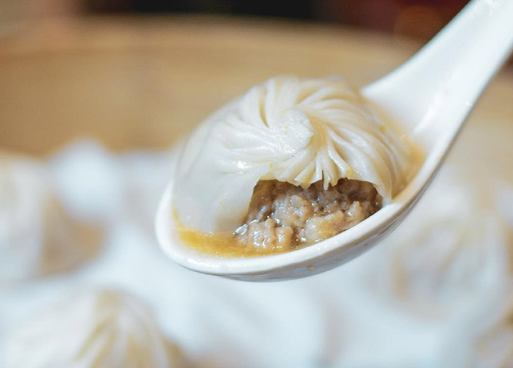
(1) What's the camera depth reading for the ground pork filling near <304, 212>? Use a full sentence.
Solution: Along the camera's viewing axis, the ground pork filling near <304, 212> is 16.5 centimetres out.
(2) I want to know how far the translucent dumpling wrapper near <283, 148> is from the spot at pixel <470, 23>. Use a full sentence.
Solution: The segment joining the translucent dumpling wrapper near <283, 148> and the spot at pixel <470, 23> has a length of 6.3 centimetres.
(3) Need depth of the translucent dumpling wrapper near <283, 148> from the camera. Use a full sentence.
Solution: The camera sees the translucent dumpling wrapper near <283, 148> at a depth of 16.6 centimetres.
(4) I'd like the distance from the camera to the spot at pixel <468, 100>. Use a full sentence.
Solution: The scene depth at the spot at pixel <468, 100> is 18.9 centimetres.
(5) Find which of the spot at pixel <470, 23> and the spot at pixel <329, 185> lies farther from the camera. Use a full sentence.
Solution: Ranking the spot at pixel <470, 23> and the spot at pixel <329, 185> by depth, the farther comes out as the spot at pixel <470, 23>.
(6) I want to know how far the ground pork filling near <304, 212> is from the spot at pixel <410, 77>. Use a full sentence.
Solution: The Euclidean distance from the ground pork filling near <304, 212> to the spot at pixel <410, 77> measures 5.5 centimetres.
